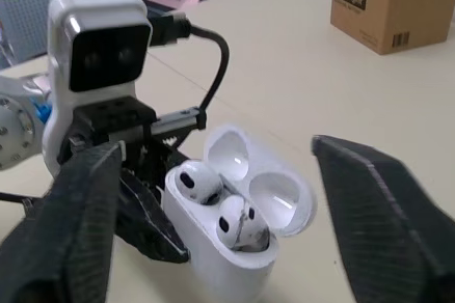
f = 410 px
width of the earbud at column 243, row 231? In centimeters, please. Roughly 1.6 cm
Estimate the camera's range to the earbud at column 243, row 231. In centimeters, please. Roughly 13.6 cm
